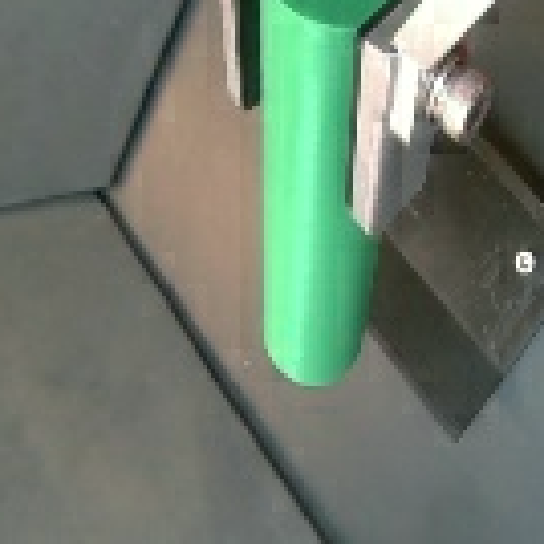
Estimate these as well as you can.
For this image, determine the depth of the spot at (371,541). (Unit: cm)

41.1 cm.

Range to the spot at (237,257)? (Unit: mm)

452 mm.

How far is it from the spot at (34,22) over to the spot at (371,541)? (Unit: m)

0.357 m.

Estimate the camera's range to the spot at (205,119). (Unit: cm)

45.7 cm.

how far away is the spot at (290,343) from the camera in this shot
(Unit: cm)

18.1 cm.

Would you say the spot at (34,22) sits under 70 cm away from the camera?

Yes.

